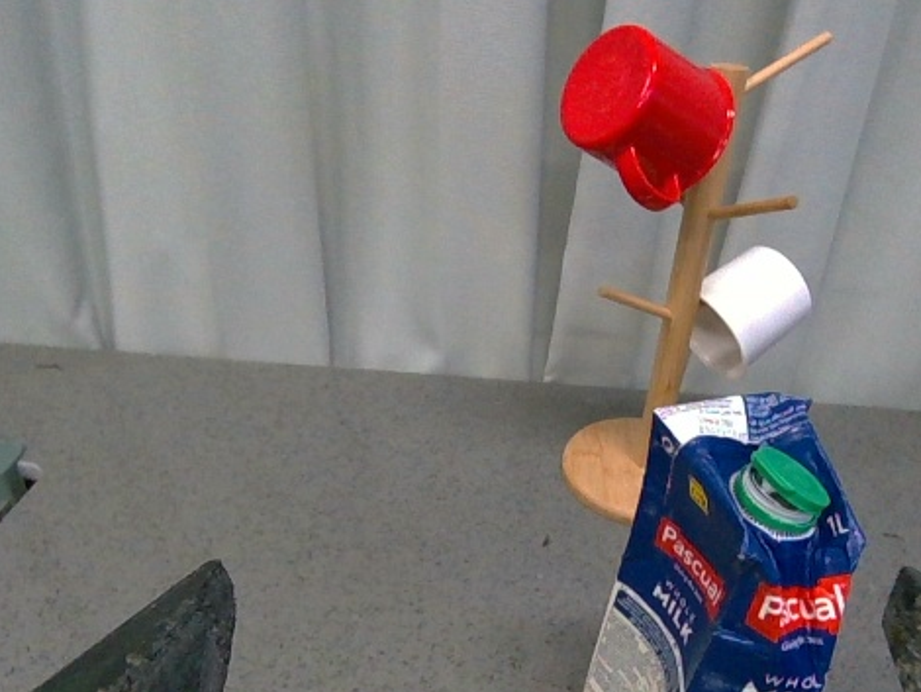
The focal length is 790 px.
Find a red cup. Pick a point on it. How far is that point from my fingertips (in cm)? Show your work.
Where the fingertips would meet: at (559, 591), depth ≈ 10.2 cm
Red cup: at (649, 112), depth ≈ 39.5 cm
Forward = object depth − fingertip depth = 39.5 − 10.2 = 29.3 cm
Right of the fingertips ≈ 7.6 cm
Down from the fingertips ≈ -18.9 cm
Straight-line distance = √(forward² + right² + down²) = √(29.3² + 7.6² + (-18.9)²) = 35.7 cm
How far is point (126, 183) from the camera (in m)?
0.636
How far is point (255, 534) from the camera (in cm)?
52.2
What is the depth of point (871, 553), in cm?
54.5
